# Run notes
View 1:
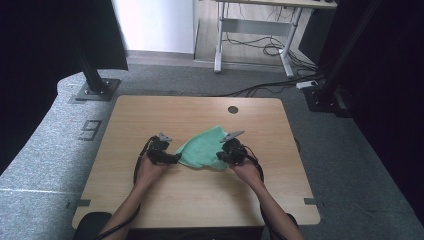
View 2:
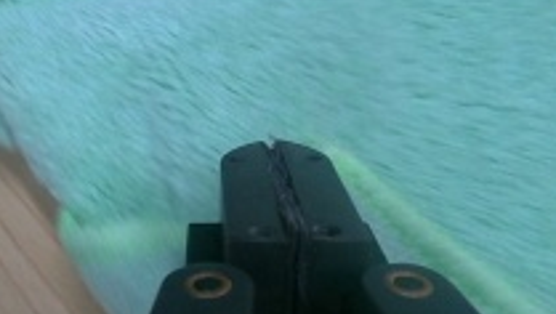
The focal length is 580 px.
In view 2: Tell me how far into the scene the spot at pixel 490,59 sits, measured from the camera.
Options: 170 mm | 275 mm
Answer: 170 mm
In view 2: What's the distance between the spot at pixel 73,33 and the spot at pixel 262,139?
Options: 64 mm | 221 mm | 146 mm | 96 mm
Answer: 64 mm
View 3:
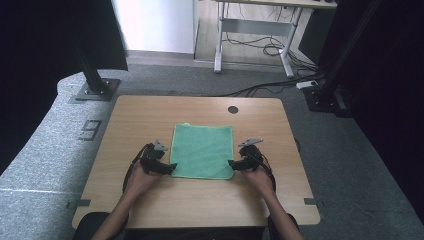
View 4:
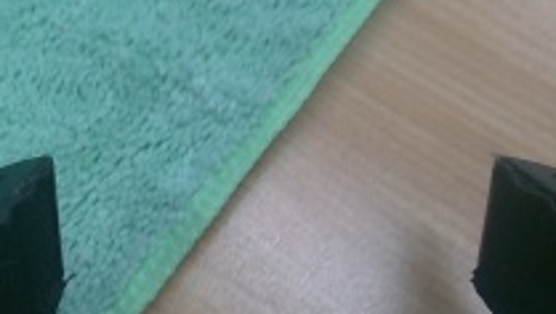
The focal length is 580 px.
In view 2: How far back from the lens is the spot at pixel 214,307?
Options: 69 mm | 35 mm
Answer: 69 mm
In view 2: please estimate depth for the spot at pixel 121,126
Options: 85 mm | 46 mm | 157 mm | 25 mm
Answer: 157 mm
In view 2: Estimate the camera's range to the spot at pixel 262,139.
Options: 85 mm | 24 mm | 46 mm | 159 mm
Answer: 159 mm
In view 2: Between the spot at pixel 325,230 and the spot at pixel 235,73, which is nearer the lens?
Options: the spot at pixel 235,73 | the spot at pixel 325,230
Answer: the spot at pixel 325,230
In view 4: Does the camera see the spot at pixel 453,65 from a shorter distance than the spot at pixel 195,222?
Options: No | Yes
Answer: No
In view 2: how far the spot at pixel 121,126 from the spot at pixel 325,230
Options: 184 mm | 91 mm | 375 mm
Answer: 91 mm
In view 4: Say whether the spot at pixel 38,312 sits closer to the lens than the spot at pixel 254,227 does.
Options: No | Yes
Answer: Yes
